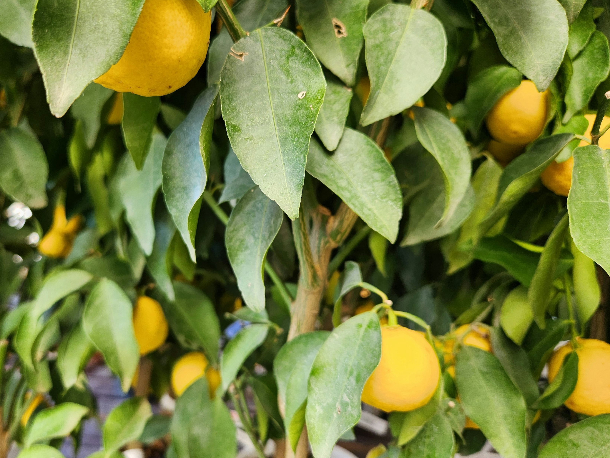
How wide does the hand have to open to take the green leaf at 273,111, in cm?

Approximately 5.0cm.

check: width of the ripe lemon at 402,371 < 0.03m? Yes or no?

No.

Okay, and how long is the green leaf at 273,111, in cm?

Approximately 9.7cm.

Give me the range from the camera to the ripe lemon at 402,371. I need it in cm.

Approximately 40.7cm.

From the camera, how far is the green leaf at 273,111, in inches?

Approximately 12.9in.

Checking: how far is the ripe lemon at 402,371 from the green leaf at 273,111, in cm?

Approximately 19.1cm.

